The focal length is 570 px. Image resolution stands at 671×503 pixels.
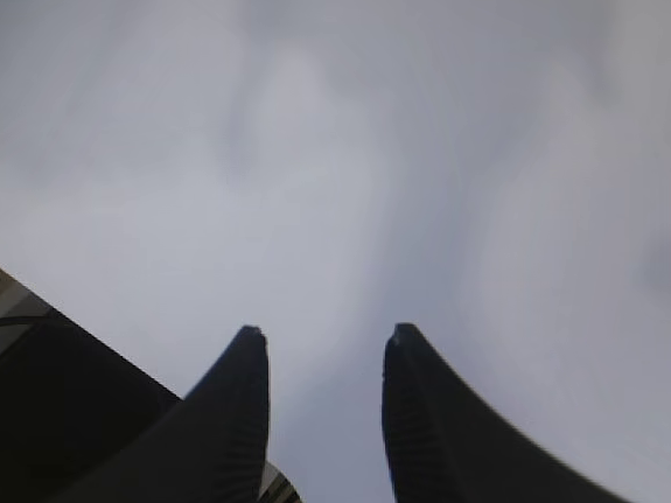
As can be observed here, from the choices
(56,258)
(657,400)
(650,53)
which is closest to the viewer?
(650,53)

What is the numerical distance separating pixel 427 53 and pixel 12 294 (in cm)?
72.2

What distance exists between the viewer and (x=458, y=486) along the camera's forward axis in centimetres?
6.7

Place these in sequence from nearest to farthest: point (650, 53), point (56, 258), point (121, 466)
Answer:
1. point (121, 466)
2. point (650, 53)
3. point (56, 258)

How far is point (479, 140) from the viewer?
0.872 feet

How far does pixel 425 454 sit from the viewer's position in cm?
8.3

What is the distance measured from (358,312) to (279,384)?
5.9 cm

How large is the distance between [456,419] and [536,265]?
20.5cm

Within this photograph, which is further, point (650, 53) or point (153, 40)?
point (153, 40)

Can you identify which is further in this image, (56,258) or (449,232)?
(56,258)

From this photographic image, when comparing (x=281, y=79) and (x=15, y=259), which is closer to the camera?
(x=281, y=79)

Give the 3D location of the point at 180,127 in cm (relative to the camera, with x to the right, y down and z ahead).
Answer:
(-7.9, -6.3, 28.8)

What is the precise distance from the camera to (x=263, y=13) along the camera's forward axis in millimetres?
270

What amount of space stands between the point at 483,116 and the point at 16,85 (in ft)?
0.788

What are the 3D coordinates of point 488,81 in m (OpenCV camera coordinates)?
(0.070, -0.078, 0.260)

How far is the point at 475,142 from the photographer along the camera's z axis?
10.48 inches

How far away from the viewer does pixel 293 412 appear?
308 mm

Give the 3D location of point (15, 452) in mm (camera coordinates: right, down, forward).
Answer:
(-296, 185, 541)

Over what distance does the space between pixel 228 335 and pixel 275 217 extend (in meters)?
0.069

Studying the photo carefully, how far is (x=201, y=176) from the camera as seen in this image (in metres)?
0.291

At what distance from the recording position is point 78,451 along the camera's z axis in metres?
0.567

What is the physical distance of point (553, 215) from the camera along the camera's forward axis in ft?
0.875

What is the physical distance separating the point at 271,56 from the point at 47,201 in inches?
5.73
